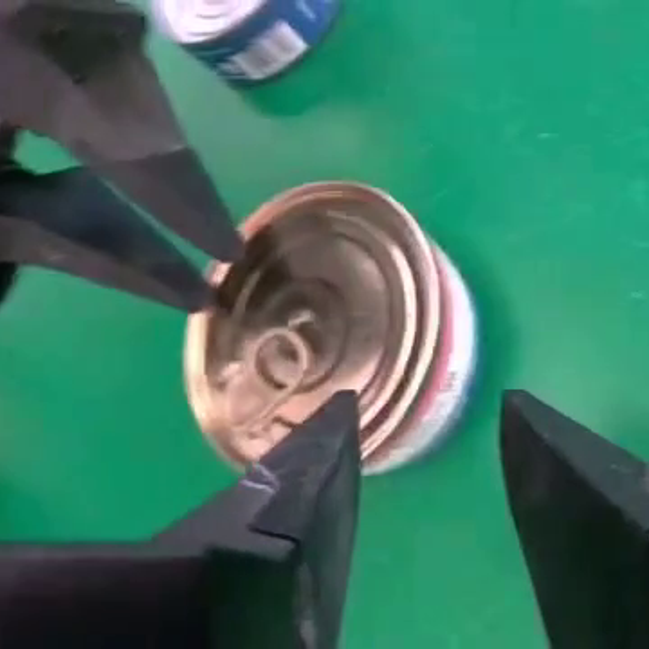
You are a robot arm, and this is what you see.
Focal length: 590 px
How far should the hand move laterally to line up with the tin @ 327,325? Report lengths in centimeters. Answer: 2.7 left
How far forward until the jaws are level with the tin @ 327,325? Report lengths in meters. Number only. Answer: 0.057
